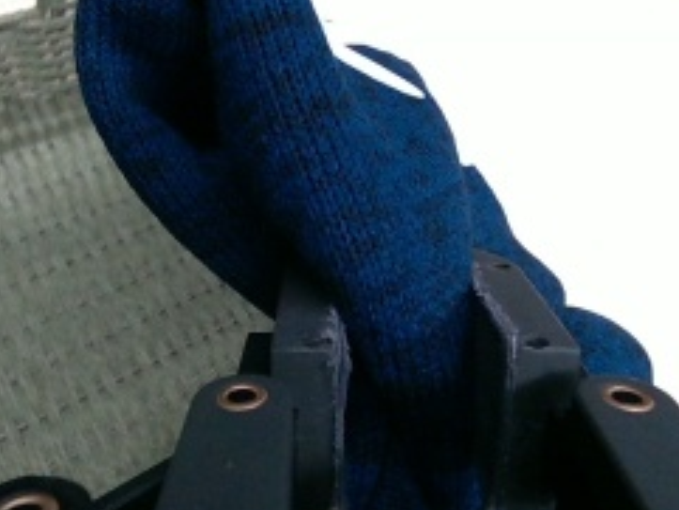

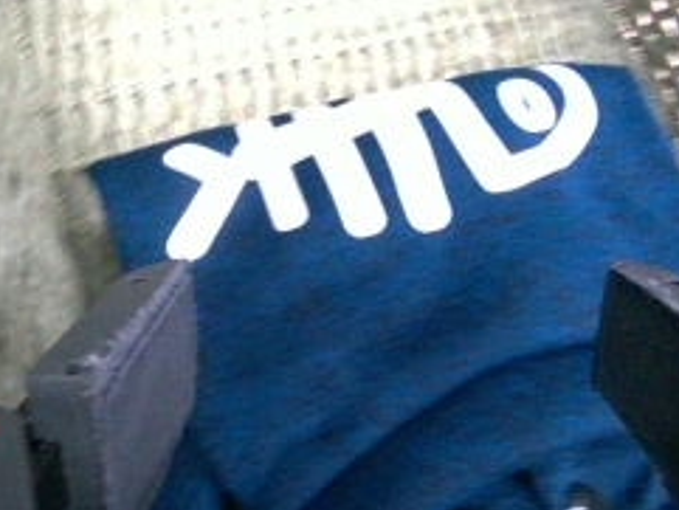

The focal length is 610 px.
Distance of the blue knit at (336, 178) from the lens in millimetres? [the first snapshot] 87 millimetres
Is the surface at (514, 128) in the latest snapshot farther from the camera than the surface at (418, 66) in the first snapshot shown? no
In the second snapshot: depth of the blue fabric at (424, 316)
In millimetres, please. 170 millimetres
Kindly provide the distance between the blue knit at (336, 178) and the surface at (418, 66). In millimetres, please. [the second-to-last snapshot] 437 millimetres
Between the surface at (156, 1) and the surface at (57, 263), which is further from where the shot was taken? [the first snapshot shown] the surface at (57, 263)
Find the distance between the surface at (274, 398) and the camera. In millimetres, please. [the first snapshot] 71 millimetres
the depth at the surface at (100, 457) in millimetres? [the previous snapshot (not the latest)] 315 millimetres
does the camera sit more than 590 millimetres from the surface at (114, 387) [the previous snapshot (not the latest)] no
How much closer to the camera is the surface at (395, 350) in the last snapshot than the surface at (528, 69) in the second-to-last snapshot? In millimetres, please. 361 millimetres
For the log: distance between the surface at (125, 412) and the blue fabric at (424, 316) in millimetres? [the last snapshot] 108 millimetres
